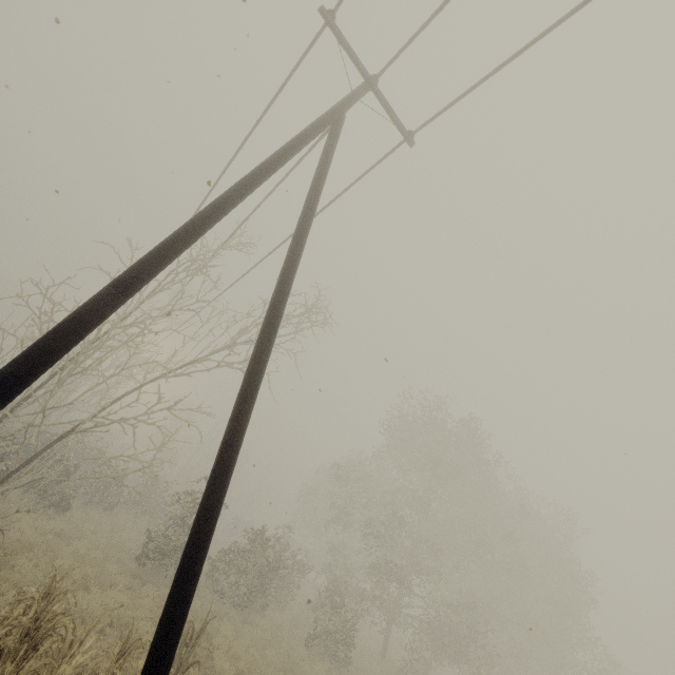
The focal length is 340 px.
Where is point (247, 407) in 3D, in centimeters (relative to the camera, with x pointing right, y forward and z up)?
(-113, 421, -88)

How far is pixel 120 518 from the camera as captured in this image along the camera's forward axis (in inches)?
843

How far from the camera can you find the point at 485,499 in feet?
80.9

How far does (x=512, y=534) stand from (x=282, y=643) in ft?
51.6

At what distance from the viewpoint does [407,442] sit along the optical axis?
2561 centimetres

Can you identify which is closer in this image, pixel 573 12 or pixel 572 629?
pixel 573 12

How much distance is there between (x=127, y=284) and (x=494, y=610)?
29049 millimetres

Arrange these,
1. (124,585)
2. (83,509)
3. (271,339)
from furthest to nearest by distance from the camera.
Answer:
(83,509)
(124,585)
(271,339)

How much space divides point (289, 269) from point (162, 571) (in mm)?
16939

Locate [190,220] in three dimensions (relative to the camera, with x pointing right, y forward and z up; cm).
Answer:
(-184, 423, 146)

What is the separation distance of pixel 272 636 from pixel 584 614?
22.1 metres

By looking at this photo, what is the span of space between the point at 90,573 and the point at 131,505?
14.7 meters

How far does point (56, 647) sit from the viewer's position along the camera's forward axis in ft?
17.8

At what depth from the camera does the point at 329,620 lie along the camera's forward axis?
16578 mm

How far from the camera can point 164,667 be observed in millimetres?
3273

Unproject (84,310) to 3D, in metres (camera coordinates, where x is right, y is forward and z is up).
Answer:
(-2.54, 3.40, 0.27)

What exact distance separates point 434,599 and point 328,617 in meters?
7.70

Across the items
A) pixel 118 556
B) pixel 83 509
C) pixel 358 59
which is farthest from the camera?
pixel 83 509

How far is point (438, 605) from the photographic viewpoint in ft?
64.8

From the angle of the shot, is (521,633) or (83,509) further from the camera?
(521,633)

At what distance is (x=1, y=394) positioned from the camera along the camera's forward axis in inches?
116
